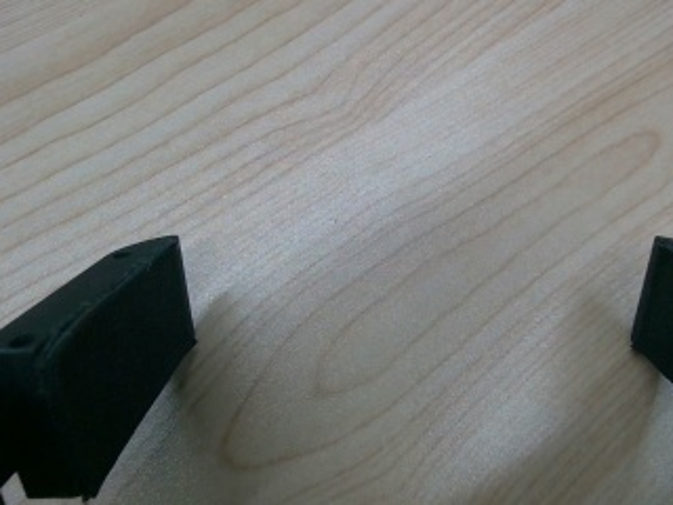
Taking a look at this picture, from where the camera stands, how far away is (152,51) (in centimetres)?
13.5

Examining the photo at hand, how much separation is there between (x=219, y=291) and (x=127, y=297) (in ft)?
0.116

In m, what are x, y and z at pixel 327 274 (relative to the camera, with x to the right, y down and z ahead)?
(-0.002, 0.005, 0.104)

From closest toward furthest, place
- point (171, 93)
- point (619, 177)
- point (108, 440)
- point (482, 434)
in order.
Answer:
1. point (108, 440)
2. point (482, 434)
3. point (619, 177)
4. point (171, 93)

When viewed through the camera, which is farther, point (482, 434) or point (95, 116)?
point (95, 116)

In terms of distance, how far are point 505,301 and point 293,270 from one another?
0.048 metres

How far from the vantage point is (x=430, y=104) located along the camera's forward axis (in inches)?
4.76

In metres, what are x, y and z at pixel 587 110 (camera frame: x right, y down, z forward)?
(0.067, -0.038, 0.117)

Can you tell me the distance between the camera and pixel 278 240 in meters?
0.108

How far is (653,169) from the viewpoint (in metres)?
0.108

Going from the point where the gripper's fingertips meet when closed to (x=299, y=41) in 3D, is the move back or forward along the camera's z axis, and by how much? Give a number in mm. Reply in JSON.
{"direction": "forward", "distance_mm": 21}

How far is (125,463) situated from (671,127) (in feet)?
0.493

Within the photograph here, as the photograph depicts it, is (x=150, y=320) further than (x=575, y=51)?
No

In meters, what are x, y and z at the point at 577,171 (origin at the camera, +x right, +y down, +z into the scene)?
(0.060, -0.020, 0.109)

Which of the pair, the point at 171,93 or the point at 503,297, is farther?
the point at 171,93

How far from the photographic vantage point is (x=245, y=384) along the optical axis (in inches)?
3.76

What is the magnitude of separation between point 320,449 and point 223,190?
6.4cm

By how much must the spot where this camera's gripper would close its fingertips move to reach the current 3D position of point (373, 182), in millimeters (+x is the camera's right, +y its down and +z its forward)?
(-10, -25, 0)

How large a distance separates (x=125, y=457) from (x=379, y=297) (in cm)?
5.9

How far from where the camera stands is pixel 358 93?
124 millimetres

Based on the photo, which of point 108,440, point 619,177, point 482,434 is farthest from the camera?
point 619,177

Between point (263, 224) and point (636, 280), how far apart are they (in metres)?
0.087

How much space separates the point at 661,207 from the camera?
0.104 meters

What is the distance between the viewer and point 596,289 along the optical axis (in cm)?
9.7

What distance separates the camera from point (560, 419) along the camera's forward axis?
3.45 inches

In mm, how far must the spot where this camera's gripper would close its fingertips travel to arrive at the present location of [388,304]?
15

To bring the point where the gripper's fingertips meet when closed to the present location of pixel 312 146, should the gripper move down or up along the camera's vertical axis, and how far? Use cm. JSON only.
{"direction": "up", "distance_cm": 3.5}
